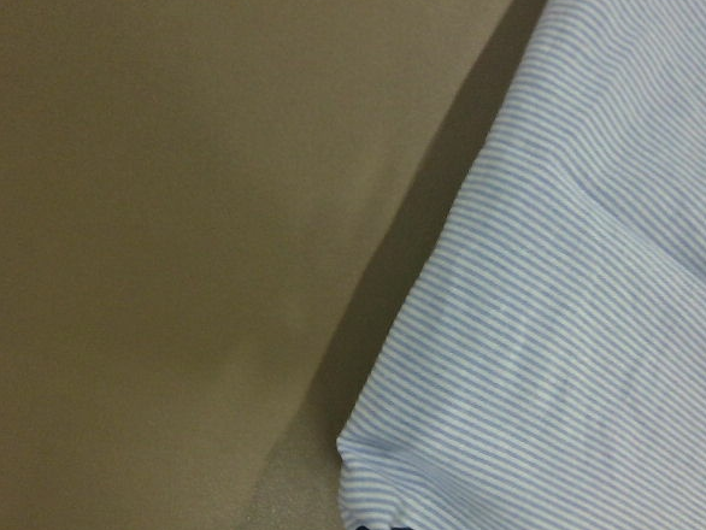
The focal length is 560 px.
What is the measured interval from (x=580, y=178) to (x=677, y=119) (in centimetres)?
4.8

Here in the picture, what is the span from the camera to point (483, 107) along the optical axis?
0.571ft

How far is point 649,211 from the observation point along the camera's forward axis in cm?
17.7

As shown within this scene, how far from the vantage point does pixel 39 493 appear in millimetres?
152

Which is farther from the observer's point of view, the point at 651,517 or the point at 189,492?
the point at 651,517

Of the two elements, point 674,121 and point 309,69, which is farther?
point 674,121

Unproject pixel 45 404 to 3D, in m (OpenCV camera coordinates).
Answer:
(-0.083, 0.037, 0.149)

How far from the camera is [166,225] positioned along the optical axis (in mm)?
153

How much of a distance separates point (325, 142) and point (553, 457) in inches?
4.49

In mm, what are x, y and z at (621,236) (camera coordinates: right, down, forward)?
(83, -9, 175)

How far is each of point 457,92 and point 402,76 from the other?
18mm

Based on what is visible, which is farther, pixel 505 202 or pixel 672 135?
pixel 672 135

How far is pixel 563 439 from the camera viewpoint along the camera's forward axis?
0.550ft

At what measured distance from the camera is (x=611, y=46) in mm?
172

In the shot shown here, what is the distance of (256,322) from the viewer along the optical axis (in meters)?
0.162

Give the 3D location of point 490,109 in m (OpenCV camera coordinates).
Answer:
(0.043, -0.049, 0.175)

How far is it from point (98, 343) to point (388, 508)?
0.295 feet

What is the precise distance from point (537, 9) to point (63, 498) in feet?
0.660

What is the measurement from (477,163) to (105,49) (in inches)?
4.15

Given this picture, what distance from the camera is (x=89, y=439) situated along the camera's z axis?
154 mm

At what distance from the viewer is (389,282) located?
0.172 m
